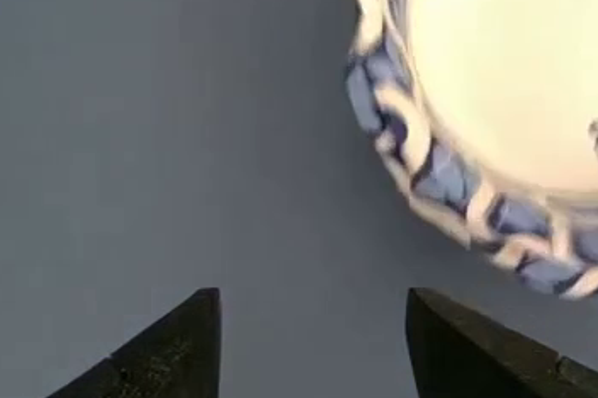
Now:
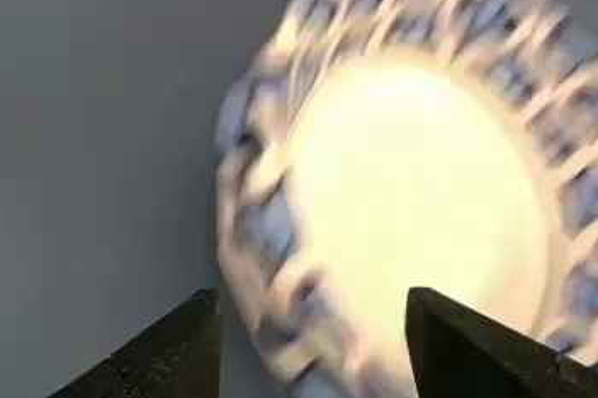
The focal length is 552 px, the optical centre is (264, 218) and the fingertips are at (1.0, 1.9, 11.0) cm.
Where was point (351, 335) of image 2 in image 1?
[548, 228]
